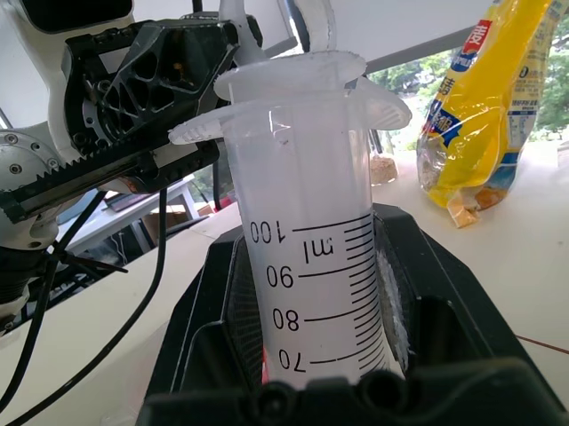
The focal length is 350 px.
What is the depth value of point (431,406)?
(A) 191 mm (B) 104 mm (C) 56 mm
C
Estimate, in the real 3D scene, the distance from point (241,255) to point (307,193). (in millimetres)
22 mm
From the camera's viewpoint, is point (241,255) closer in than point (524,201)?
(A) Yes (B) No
A
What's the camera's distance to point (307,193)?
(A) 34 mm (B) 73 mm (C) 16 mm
B
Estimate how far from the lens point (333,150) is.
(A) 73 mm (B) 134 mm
A
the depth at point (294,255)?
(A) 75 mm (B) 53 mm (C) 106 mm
A
